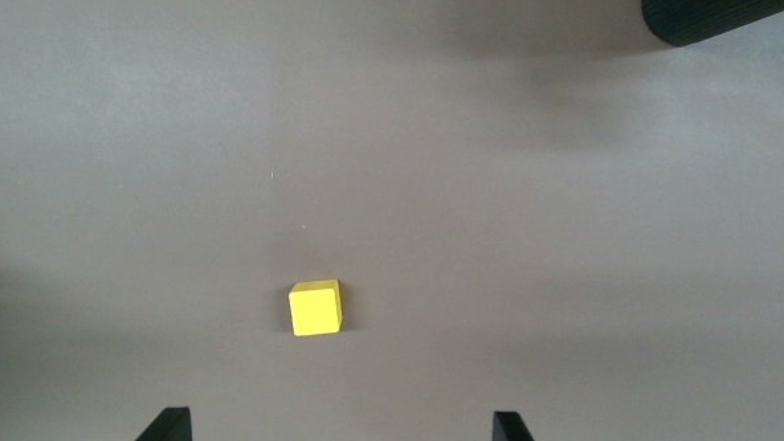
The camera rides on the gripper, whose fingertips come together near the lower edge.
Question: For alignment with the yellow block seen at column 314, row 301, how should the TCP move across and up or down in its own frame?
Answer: left by 5.6 centimetres and down by 5.2 centimetres

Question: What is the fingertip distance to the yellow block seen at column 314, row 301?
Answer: 38.5 centimetres

